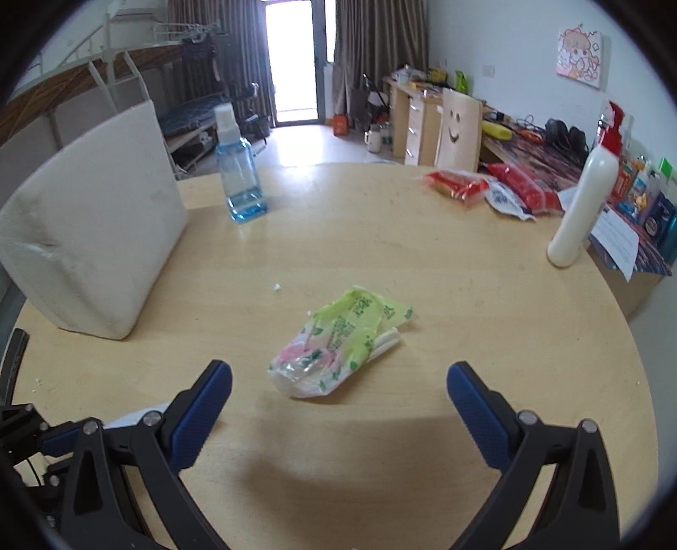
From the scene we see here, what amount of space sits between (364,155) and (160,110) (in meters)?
2.81

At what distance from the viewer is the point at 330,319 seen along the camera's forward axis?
0.14 meters

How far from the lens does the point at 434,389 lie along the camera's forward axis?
0.14 metres

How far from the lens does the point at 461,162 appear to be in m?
0.67

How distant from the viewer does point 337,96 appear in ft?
8.46

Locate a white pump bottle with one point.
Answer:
(586, 199)

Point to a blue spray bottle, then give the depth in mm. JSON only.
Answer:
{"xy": [239, 169], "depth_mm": 223}

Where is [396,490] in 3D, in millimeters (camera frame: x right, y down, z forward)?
(30, 108, 105)

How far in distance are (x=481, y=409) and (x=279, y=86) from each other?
379.0 centimetres

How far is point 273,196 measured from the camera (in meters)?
0.29

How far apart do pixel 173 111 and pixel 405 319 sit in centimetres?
379.3

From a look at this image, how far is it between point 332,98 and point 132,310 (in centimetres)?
348.4

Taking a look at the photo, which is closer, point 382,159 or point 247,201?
point 247,201

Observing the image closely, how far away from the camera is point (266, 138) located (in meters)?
2.66

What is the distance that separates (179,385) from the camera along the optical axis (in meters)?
0.14

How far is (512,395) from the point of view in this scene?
0.439 ft

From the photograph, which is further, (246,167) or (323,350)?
(246,167)

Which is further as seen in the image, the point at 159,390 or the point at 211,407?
the point at 159,390

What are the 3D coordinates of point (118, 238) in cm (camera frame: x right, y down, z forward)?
(-17.8, -4.0, 15.0)
